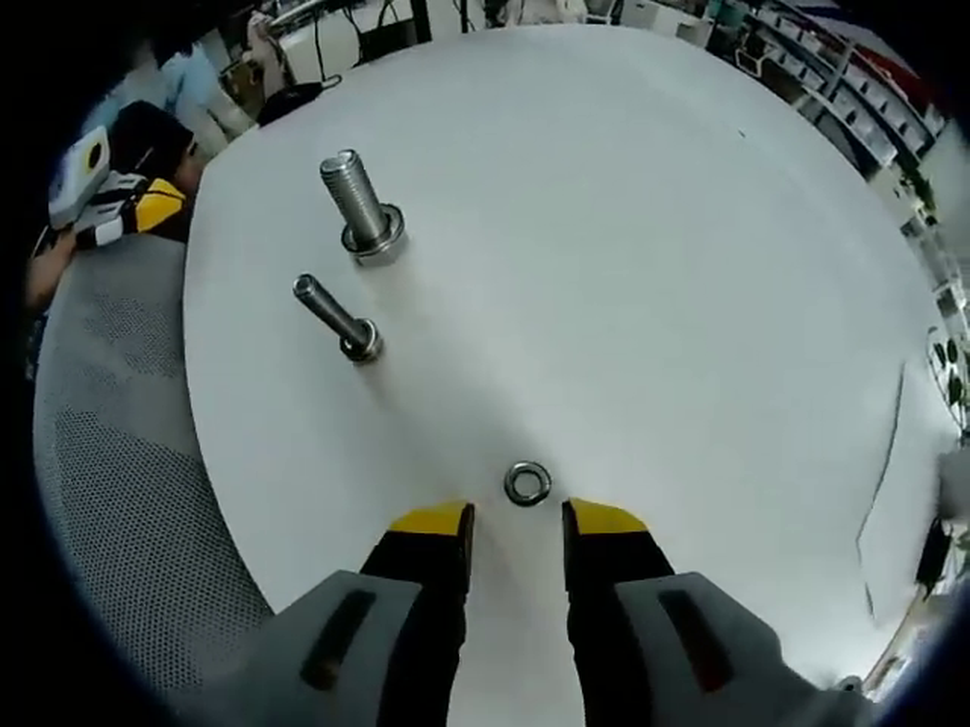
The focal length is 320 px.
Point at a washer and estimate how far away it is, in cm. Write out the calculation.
Pixel: (525, 483)
Edges: (503, 483), (552, 483)
Span in the image = 552 − 503 = 49 px
Real span ≈ 2.1 cm
Depth = focal length × real span / span in the image = 320 × 2.1 / 49 = 13.7 cm
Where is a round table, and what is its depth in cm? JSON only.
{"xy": [637, 227], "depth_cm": 17.1}
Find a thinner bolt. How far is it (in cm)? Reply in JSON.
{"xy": [334, 318], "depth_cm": 10.8}
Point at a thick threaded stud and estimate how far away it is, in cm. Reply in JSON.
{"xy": [358, 206], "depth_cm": 13.0}
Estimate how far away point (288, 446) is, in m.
0.134
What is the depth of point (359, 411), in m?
0.139
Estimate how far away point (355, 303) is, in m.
0.157
